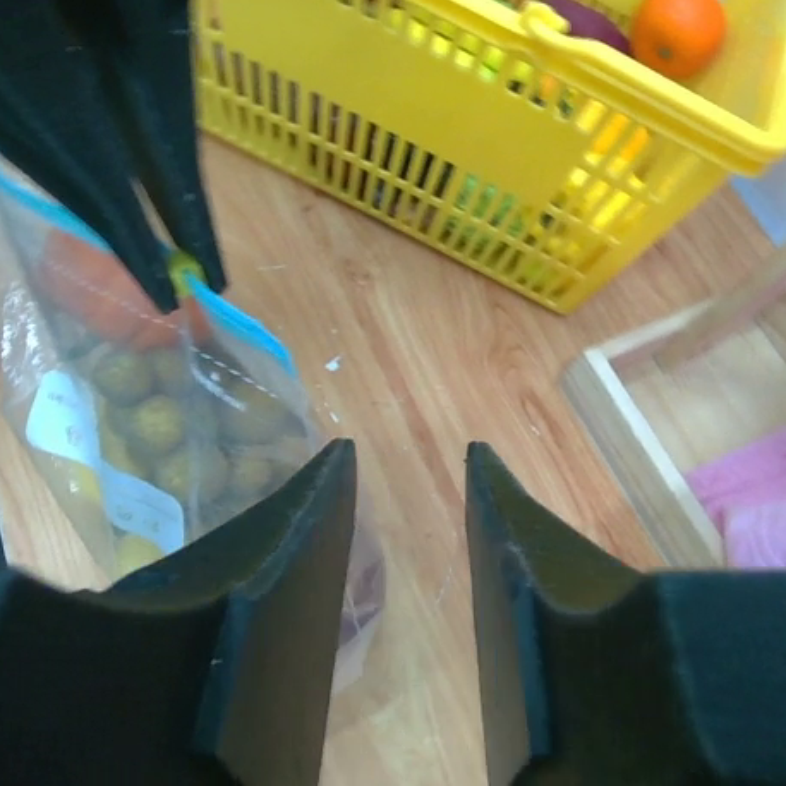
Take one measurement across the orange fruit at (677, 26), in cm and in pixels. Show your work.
Physical span ≈ 7.3 cm
Edge pixels: (639, 7), (719, 47)
Apparent span = √((719 - 639)² + (47 - 7)²) = 89 px
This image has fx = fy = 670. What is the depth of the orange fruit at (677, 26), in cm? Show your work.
Depth = focal length · physical span / apparent span = 670 · 7.3 / 89 = 55.0 cm
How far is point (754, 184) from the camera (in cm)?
70.7
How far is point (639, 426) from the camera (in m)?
0.469
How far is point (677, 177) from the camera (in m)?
0.389
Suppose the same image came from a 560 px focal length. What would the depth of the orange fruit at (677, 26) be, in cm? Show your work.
Depth = focal length · physical span / apparent span = 560 · 7.3 / 89 = 45.9 cm
